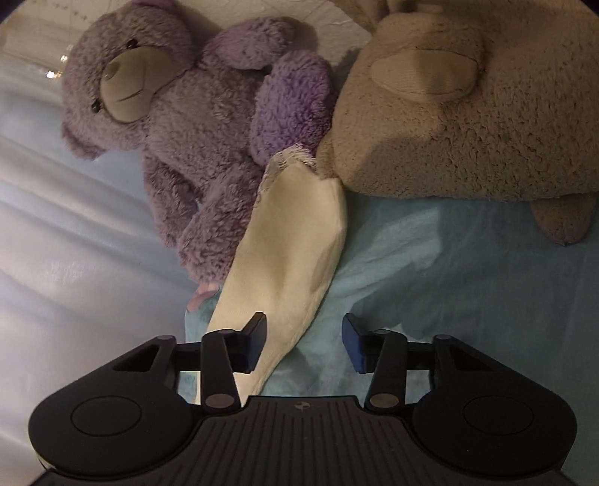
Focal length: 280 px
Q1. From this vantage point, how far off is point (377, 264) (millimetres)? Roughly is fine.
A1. 173

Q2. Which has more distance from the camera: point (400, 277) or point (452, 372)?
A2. point (400, 277)

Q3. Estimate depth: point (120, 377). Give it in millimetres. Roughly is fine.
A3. 56

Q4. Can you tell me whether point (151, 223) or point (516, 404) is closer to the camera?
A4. point (516, 404)

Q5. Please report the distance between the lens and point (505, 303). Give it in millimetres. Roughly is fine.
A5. 103

